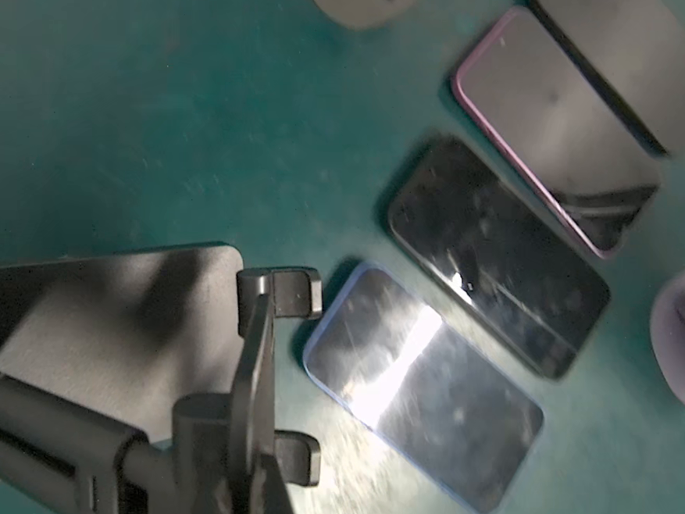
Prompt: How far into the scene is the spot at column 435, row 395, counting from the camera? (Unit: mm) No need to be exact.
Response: 329

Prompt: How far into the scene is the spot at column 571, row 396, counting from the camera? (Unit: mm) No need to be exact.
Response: 369

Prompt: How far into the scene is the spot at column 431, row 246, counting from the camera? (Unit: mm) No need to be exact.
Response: 327

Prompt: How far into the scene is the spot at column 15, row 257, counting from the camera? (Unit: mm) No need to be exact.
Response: 242

